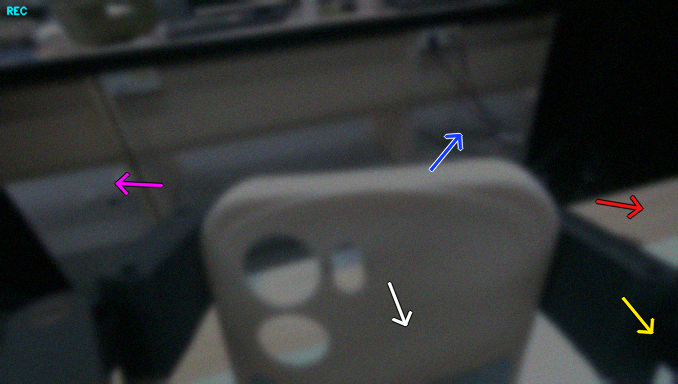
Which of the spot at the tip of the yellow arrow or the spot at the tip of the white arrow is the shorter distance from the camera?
The spot at the tip of the yellow arrow, by the look of it.
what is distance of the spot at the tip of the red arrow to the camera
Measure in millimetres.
The spot at the tip of the red arrow sits about 442 millimeters away.
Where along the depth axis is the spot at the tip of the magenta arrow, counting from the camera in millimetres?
That's 1929 millimeters.
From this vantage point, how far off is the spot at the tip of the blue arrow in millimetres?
It's about 2011 millimeters away.
